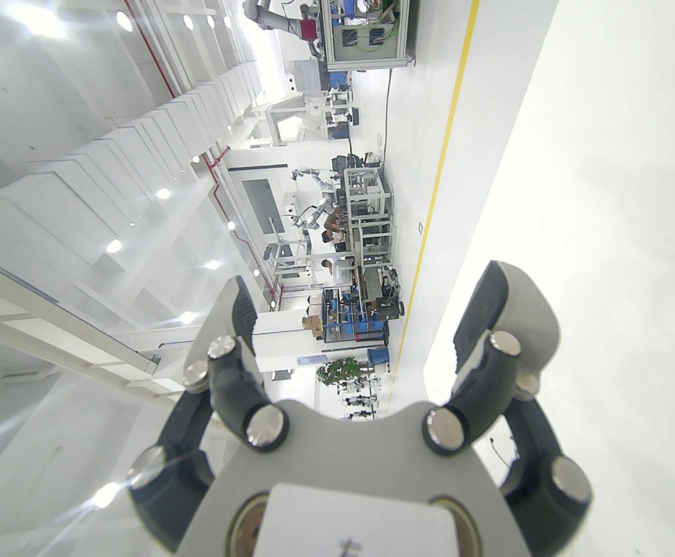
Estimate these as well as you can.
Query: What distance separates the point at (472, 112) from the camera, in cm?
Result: 158.4 centimetres or so.
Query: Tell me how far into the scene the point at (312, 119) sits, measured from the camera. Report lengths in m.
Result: Around 6.079 metres.
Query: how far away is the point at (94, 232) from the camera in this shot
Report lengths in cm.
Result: 334.0 centimetres, roughly.
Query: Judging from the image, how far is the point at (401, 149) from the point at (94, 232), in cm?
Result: Around 450.0 centimetres.
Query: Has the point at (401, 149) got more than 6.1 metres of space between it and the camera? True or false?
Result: false
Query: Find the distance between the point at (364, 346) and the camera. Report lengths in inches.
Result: It's 229.8 inches away.
